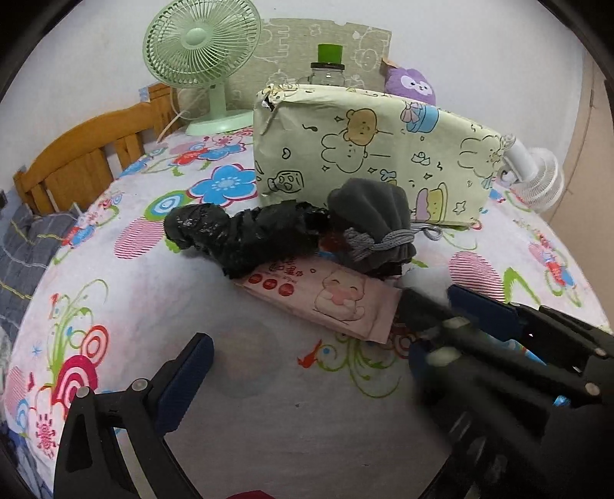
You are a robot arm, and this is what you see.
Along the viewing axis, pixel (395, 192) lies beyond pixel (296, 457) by 57 millimetres.
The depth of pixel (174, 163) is 283 millimetres.
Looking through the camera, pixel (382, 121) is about 116 millimetres away.
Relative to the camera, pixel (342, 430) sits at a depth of 88 millimetres.
